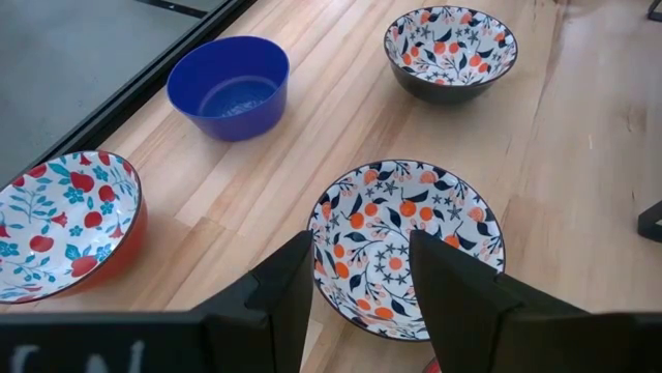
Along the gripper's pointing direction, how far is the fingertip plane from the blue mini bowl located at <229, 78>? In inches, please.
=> 11.7
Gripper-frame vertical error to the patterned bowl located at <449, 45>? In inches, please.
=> up: 3.1
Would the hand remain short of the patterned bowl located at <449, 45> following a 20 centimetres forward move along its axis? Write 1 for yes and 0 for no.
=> 1
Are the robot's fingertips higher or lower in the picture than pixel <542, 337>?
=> higher
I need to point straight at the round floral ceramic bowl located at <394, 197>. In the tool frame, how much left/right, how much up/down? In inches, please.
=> right: 1.4, down: 1.5
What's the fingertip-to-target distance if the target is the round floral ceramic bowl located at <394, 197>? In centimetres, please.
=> 15.0
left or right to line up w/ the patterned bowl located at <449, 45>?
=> right
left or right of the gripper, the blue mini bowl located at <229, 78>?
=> left
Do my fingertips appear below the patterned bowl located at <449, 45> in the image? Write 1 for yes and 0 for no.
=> 1
